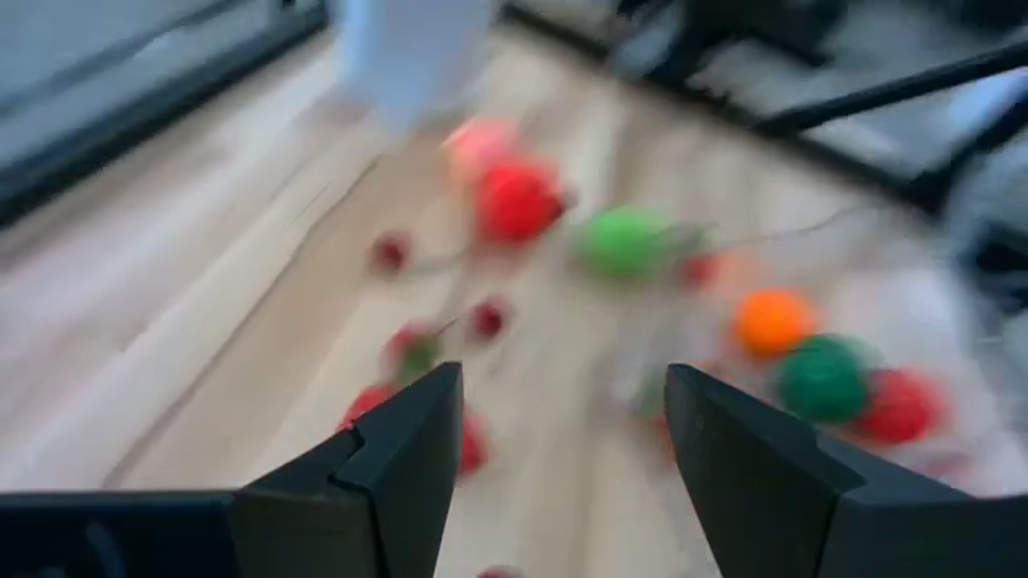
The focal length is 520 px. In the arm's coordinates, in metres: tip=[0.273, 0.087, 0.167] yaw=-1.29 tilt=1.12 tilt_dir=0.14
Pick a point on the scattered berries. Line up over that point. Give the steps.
Scattered berries: pixel (482, 318)
Going straight down, the gripper lands: below the picture
Offset right in the picture ≈ 0.010 m
Offset up in the picture ≈ 0.151 m
Picture right, in the arm's axes = (cos(yaw), sin(yaw)) = (cos(-1.29), sin(-1.29)) = (0.277, -0.961)
Picture up, in the arm's axes = (-sin(yaw), cos(yaw)) = (0.961, 0.277)
Move = offset right × picture right + offset up × picture up = 0.010 × (0.277, -0.961) + 0.151 × (0.961, 0.277) = (0.148, 0.032) m
Goal = tip + move = (0.273, 0.087) + (0.148, 0.032) = (0.421, 0.119) m
Distance to move = √(0.148² + 0.032²) = 0.151 m
Lined up before the move (within 0.02 m)? 0.151 ≥ 0.02, so no
